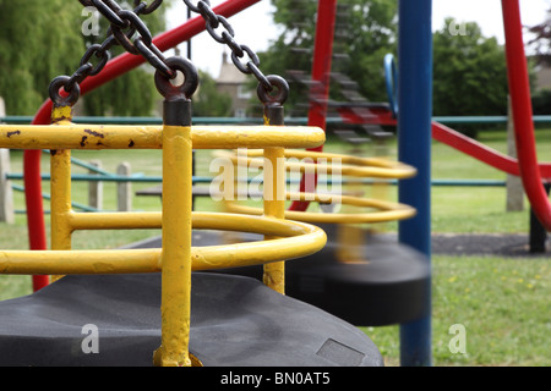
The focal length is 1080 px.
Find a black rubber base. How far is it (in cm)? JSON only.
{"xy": [347, 284], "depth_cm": 231.1}
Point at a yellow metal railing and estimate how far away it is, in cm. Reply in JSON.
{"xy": [329, 198], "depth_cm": 235.9}
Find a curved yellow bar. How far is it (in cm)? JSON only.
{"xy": [343, 170], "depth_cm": 229.0}
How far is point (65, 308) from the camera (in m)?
1.93
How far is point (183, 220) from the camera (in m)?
1.59
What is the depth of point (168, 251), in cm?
160.0
